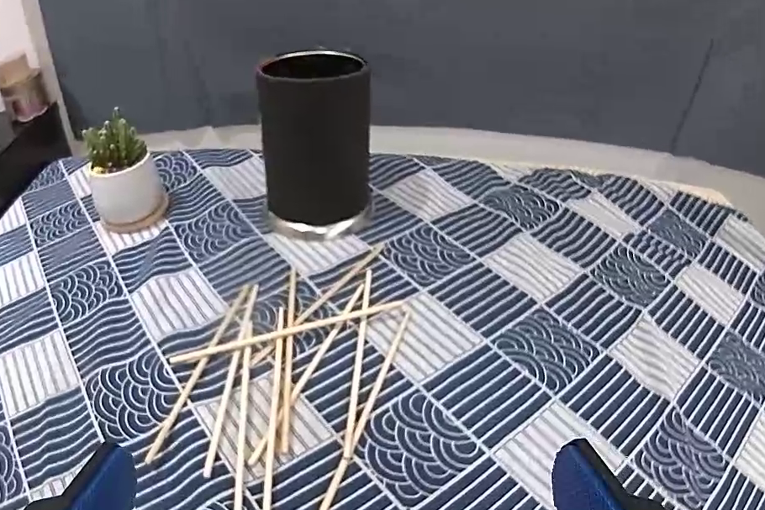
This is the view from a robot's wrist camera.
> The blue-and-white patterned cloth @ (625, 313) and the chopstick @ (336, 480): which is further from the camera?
the blue-and-white patterned cloth
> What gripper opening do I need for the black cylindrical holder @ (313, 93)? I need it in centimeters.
10.1 cm
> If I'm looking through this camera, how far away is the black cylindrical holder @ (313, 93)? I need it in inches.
16.2 in
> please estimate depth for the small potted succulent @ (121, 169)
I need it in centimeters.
50.0 cm
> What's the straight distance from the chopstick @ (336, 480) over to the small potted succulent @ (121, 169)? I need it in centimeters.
38.4 cm
